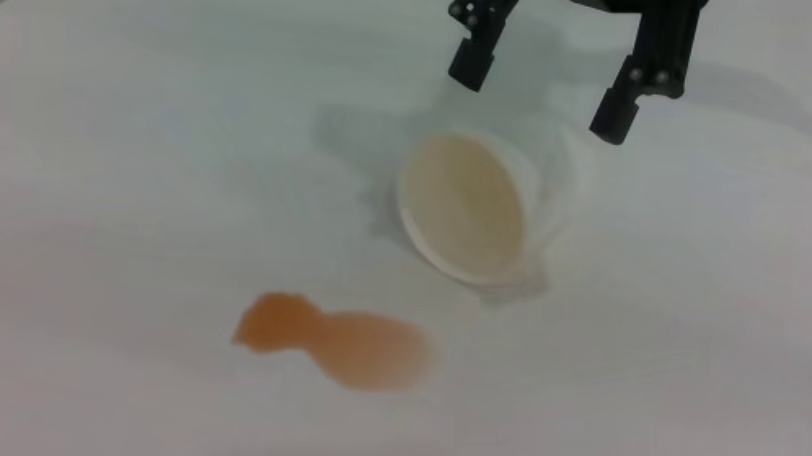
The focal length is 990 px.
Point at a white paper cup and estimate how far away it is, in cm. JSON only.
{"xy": [481, 209], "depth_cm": 48.4}
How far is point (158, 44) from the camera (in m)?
0.631
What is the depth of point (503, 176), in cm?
47.5
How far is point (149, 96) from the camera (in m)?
0.575
